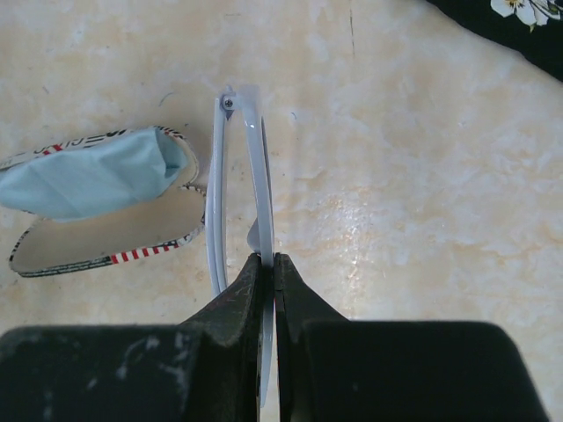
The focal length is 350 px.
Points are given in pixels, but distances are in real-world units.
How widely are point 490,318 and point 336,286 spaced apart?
0.140 meters

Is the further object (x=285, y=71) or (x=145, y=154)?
(x=285, y=71)

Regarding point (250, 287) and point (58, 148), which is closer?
point (250, 287)

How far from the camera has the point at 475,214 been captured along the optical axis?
291mm

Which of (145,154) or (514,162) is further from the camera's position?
(514,162)

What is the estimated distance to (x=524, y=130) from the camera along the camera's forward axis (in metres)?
0.281

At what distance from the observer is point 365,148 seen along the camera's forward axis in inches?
11.31

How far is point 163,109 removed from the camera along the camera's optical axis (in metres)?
0.288

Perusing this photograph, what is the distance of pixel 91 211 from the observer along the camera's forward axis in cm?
28.6

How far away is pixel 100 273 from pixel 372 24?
31.6cm

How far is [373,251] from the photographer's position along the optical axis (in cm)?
29.8

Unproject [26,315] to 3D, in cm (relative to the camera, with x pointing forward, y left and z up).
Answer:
(31.6, 23.6, -9.4)

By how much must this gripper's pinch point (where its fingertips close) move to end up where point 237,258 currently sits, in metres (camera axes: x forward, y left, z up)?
(0.154, 0.035, -0.019)

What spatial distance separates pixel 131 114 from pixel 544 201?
0.356 m

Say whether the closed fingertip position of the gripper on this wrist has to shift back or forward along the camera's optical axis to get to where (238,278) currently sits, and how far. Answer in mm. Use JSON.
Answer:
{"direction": "back", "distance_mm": 37}

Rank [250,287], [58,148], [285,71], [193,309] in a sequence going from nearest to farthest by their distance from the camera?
[250,287] → [58,148] → [285,71] → [193,309]

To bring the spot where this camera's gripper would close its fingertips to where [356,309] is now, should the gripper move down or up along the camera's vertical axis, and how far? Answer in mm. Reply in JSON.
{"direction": "down", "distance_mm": 64}

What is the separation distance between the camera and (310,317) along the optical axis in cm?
8.1

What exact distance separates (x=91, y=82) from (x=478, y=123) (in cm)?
32.4

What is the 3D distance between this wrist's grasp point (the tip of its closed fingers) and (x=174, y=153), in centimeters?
15.3

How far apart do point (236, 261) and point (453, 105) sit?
0.224m

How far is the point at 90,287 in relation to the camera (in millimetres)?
310

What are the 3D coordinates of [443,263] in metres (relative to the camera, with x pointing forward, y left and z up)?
(0.297, -0.141, -0.043)

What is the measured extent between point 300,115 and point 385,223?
0.382 ft

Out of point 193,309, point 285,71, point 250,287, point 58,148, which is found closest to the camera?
point 250,287

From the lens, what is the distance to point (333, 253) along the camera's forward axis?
29.9cm

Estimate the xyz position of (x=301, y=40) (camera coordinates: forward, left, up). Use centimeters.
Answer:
(27.8, -1.6, 14.0)
